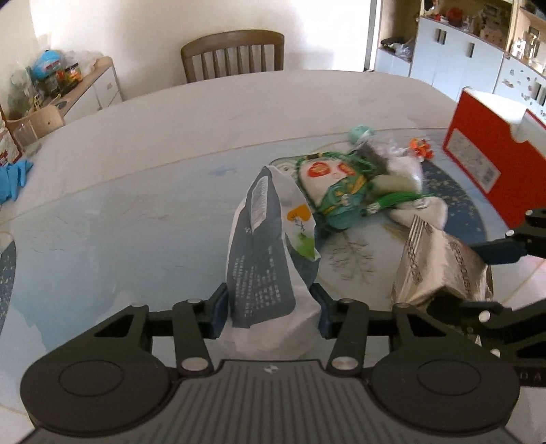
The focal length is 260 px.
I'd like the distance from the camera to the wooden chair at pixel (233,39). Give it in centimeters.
86.4

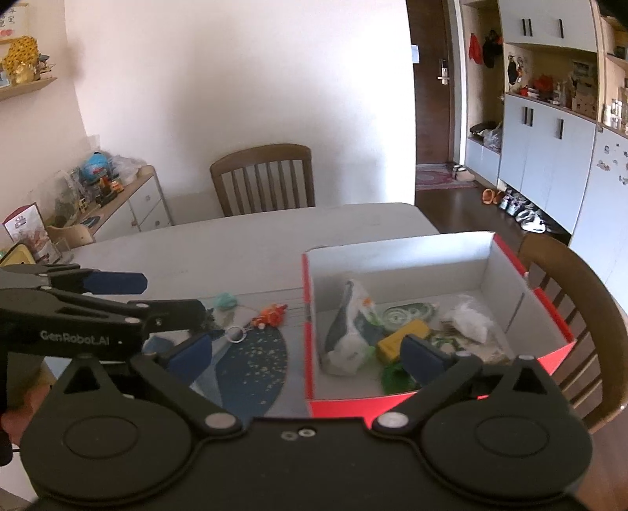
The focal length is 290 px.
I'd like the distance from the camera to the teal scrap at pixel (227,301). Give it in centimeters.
45.3

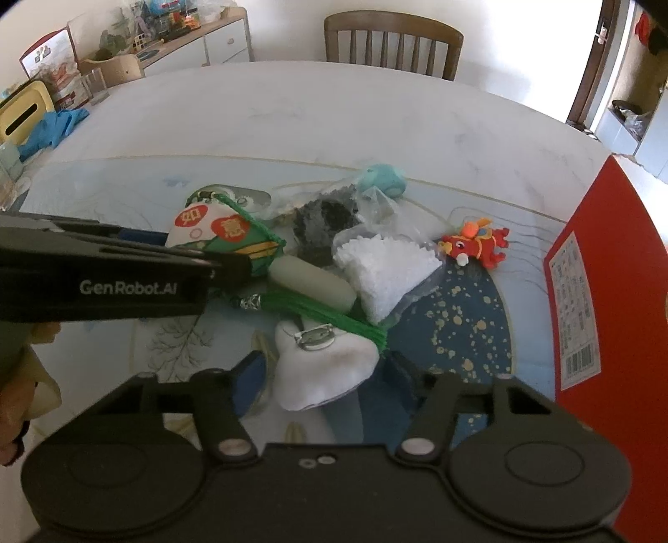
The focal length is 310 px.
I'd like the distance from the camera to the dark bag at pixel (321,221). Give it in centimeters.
18.8

